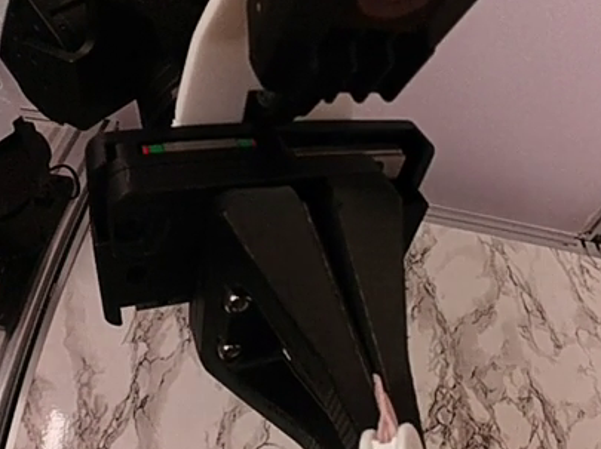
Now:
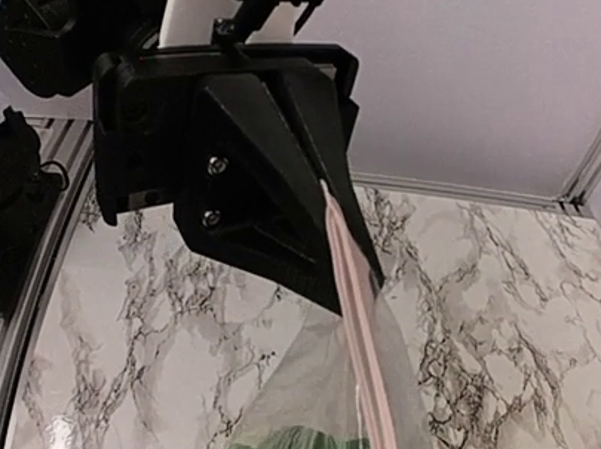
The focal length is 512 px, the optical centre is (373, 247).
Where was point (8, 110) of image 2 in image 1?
[18, 120]
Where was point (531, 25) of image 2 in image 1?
[573, 61]
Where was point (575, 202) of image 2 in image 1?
[596, 240]
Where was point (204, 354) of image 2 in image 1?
[210, 387]
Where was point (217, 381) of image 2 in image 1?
[222, 416]
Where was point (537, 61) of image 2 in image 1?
[575, 98]
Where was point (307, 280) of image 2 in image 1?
moved
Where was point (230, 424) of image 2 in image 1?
out of view
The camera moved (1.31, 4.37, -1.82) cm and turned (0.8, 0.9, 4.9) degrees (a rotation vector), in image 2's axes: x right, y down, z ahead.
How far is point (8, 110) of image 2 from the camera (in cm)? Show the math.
In image 1: (18, 120)
Lens distortion: too large to triangulate
Estimated depth ≈ 34.7 cm
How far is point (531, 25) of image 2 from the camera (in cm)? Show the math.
In image 1: (573, 61)
Lens distortion: too large to triangulate
Estimated depth ≈ 58.9 cm
